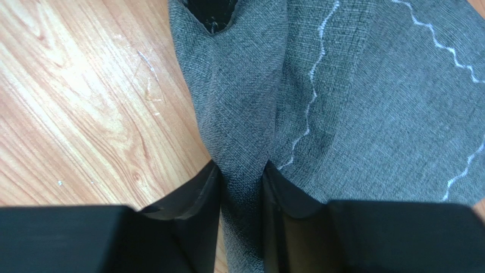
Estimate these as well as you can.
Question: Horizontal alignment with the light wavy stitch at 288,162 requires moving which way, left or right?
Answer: right

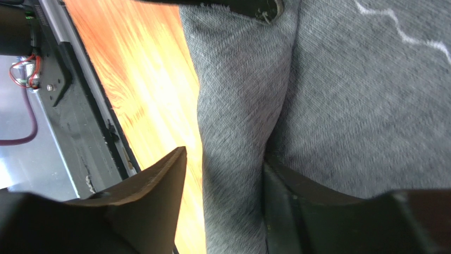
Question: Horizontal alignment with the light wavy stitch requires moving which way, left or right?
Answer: right

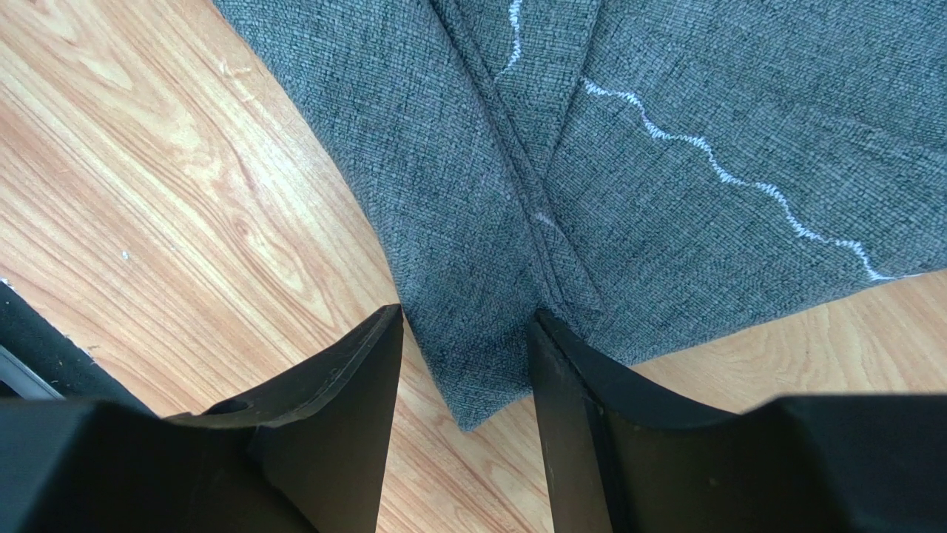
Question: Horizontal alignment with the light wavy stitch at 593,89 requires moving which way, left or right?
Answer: right

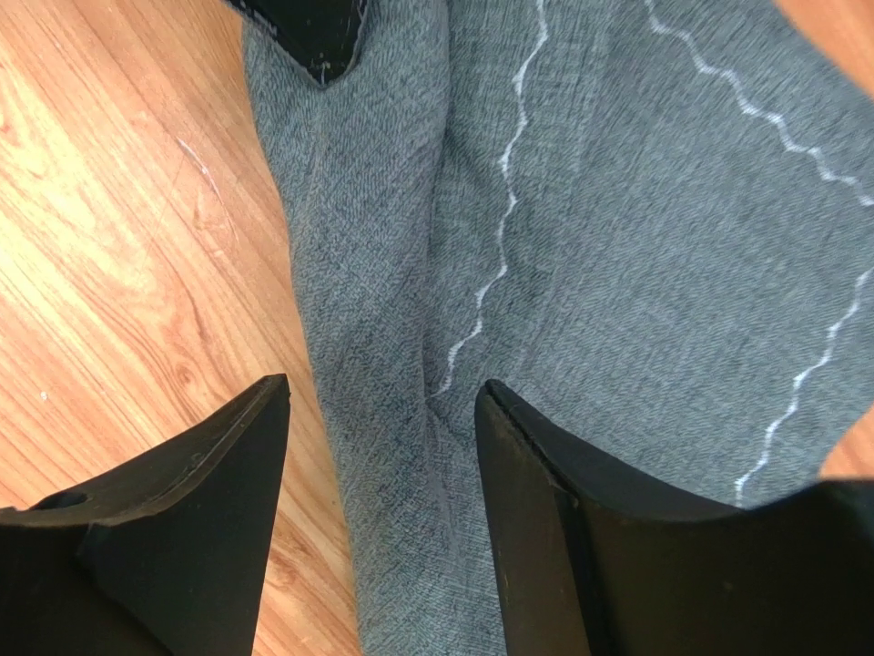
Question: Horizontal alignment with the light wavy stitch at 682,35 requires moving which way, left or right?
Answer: right

